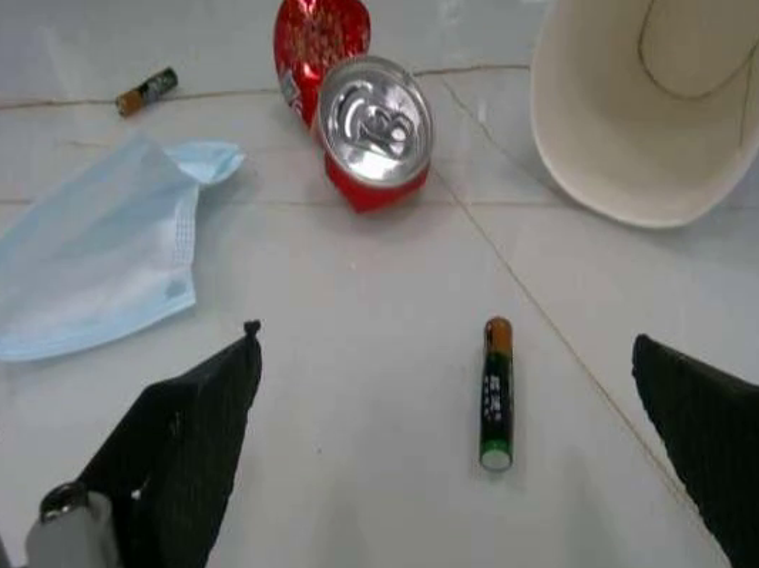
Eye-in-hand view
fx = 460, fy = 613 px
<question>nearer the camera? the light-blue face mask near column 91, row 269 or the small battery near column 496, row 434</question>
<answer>The small battery</answer>
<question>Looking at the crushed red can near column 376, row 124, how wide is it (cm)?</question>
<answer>About 5.2 centimeters</answer>
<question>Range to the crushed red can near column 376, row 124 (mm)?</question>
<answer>About 208 millimeters</answer>
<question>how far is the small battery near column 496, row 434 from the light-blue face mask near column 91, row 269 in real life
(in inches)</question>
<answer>About 7.5 inches</answer>
